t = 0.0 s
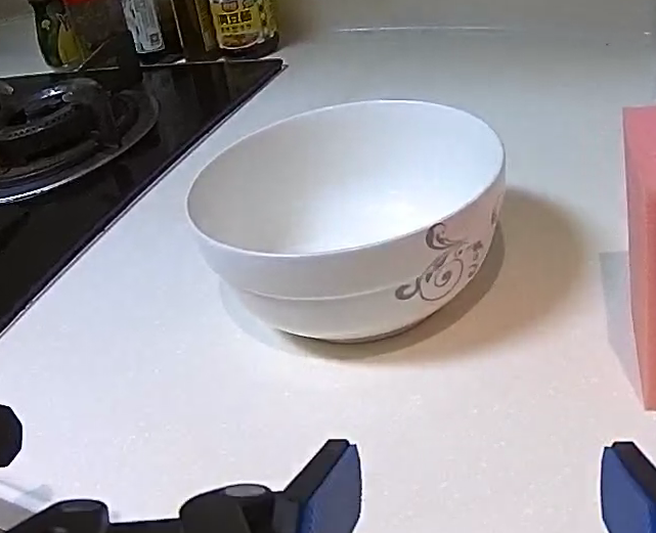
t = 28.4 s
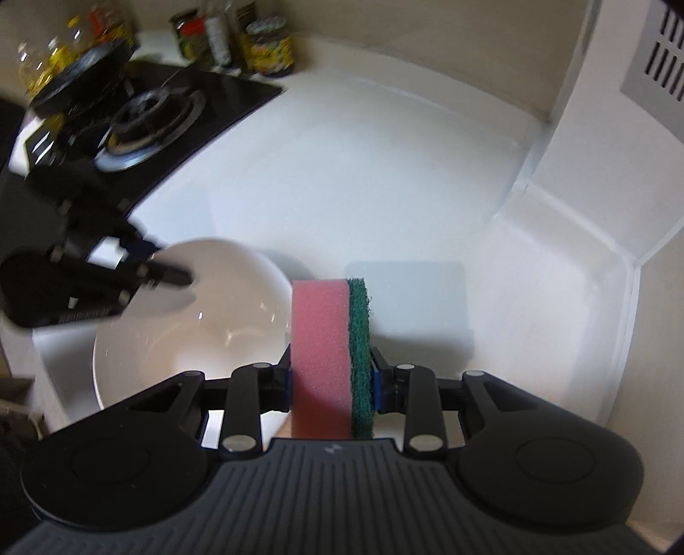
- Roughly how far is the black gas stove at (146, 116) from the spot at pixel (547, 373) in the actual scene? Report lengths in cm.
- 58.5 cm
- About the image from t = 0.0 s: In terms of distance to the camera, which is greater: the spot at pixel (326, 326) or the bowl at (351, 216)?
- the bowl at (351, 216)
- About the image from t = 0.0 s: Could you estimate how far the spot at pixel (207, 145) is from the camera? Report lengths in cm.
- 62.1 cm
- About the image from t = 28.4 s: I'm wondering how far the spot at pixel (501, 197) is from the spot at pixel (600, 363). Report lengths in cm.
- 20.9 cm
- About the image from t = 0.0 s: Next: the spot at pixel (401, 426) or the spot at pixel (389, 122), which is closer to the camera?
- the spot at pixel (401, 426)
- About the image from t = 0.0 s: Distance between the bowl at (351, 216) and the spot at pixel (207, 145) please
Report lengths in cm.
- 20.9 cm
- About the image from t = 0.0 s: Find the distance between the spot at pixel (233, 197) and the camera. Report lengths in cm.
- 42.9 cm
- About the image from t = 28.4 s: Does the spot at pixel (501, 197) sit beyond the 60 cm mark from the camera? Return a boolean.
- false
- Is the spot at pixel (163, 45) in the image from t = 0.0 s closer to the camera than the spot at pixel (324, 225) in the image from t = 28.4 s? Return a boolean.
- false
